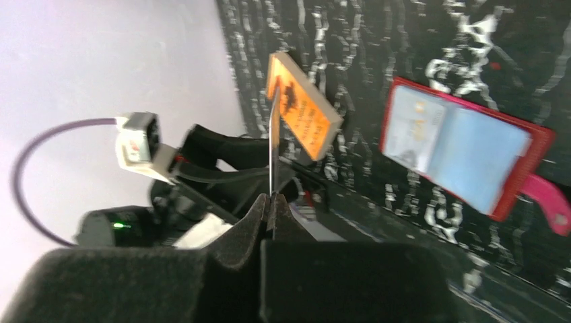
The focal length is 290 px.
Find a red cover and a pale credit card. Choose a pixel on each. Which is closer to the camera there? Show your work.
Red cover: pixel (542, 134), depth ≈ 23.5 cm
Pale credit card: pixel (419, 109), depth ≈ 31.5 cm
Depths: 23.5 < 31.5
Closer to the camera: red cover
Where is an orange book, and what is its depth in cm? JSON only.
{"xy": [310, 116], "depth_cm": 48.3}
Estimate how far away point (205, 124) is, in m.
0.818
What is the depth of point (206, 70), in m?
0.775
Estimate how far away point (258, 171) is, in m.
0.301
